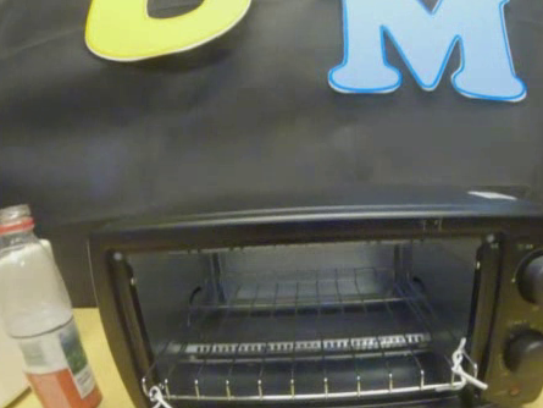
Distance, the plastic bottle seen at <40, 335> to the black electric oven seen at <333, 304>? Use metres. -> 0.324 metres
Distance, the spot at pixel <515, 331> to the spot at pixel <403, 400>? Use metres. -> 0.109 metres
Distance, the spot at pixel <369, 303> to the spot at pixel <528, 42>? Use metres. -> 0.637 metres
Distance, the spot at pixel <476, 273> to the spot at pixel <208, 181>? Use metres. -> 0.445 metres
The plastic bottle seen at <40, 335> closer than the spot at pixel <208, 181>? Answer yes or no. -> yes
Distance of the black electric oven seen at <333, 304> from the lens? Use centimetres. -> It's about 44.5 centimetres away.
